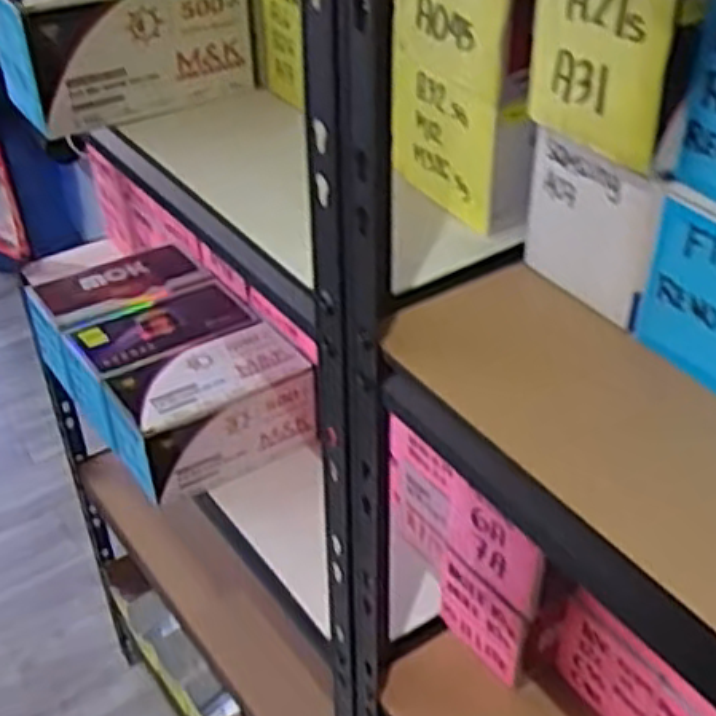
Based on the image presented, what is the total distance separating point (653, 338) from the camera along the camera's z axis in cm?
55.0

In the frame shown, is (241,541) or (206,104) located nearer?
(206,104)

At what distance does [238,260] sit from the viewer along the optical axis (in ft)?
2.131

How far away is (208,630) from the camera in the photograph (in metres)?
1.363

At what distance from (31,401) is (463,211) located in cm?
166.1

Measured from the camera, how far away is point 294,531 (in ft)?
3.362

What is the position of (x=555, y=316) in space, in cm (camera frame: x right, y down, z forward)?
(11.7, -2.4, 58.2)

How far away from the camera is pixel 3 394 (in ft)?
7.021

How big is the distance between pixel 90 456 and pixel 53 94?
0.764 m

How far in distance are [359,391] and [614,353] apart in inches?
5.91

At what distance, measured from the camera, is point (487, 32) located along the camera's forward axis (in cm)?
57.3

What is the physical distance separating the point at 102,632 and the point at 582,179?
1395 millimetres

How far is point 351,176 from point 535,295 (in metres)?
0.153

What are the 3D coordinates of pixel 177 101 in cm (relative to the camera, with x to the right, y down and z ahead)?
(-13.8, -19.6, 77.4)

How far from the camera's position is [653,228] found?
520 millimetres

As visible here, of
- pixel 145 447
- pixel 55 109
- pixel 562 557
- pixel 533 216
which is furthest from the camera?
pixel 145 447

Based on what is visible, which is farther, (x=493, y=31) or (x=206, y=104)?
(x=206, y=104)

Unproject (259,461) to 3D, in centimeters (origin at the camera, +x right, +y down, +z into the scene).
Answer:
(-9.6, 10.1, 95.9)

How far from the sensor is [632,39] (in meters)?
0.478

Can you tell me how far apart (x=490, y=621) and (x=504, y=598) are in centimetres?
4.3

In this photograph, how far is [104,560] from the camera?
1559 mm

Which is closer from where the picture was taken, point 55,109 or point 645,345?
point 645,345

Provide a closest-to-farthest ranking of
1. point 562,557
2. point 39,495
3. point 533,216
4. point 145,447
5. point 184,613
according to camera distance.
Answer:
point 562,557 → point 533,216 → point 145,447 → point 184,613 → point 39,495
